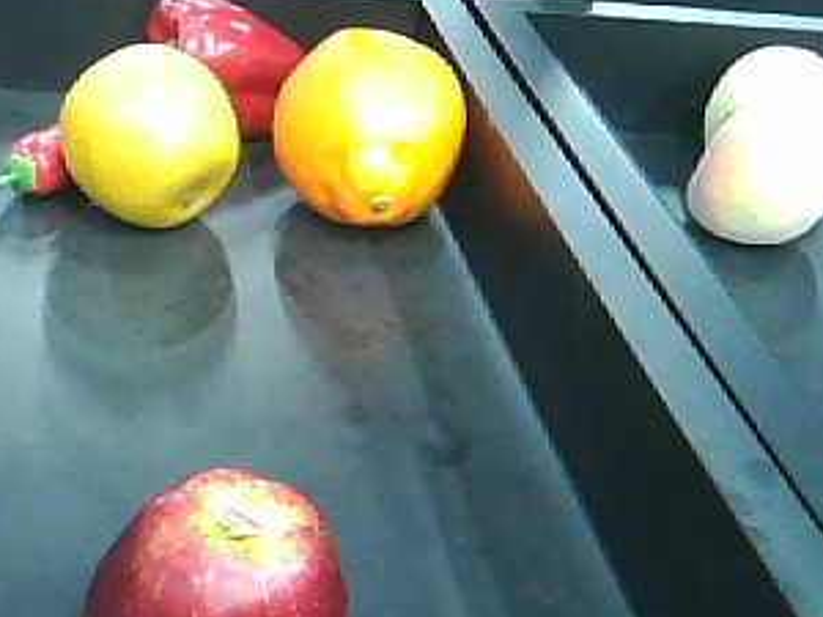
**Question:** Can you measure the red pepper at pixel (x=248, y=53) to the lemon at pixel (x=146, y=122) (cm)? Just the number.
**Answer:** 13.5

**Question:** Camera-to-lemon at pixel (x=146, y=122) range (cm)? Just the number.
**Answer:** 61.5

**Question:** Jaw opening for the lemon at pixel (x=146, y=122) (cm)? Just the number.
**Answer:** 8.4

